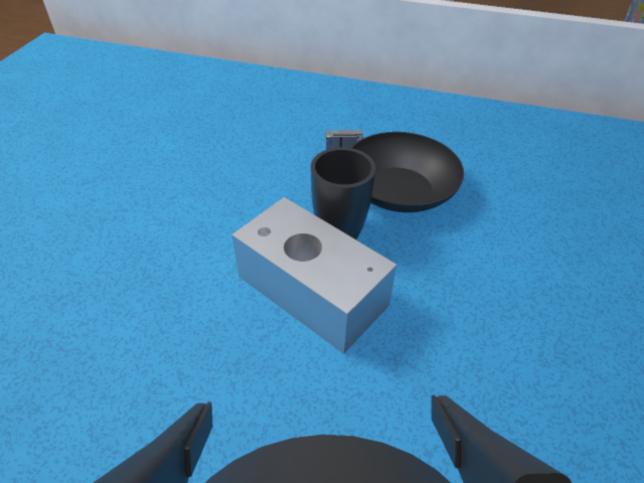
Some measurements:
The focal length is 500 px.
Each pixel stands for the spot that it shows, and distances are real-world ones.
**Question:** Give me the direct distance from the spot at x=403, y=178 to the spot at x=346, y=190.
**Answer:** 0.187 meters

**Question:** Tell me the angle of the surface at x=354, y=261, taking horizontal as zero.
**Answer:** 0°

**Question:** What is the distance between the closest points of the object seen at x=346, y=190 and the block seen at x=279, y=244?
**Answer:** 0.016 meters

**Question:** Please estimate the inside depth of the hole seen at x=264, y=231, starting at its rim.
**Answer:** 0.008 meters

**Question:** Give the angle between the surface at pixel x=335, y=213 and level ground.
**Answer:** 87°

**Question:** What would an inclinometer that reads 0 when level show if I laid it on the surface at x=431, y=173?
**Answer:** 34°

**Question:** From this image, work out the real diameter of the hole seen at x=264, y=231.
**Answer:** 0.014 meters

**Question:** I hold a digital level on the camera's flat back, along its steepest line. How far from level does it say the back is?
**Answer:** 44°

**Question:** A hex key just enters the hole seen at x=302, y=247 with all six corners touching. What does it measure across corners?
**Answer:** 0.039 meters

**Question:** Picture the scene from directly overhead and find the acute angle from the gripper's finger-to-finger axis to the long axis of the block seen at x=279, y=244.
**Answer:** 42°

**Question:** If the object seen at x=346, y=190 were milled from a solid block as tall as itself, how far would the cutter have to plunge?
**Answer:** 0.091 meters

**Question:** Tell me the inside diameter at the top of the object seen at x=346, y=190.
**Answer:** 0.061 meters

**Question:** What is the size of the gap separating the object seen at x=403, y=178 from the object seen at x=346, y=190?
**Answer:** 0.009 meters

